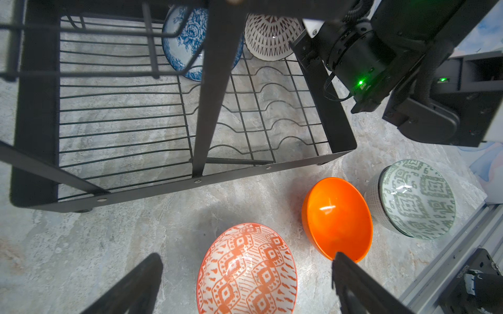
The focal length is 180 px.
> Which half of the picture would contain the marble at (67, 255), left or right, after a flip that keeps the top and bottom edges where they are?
right
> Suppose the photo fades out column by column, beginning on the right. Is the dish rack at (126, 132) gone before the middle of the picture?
no
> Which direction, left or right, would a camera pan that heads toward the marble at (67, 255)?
left
